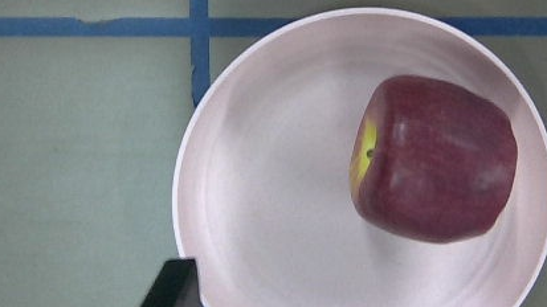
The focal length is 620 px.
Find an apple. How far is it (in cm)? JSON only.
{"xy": [432, 172], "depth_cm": 25.9}
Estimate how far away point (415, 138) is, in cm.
25.9
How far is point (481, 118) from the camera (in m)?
0.272
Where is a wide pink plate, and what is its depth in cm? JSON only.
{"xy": [341, 302], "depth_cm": 34.6}
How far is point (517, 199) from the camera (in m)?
0.331
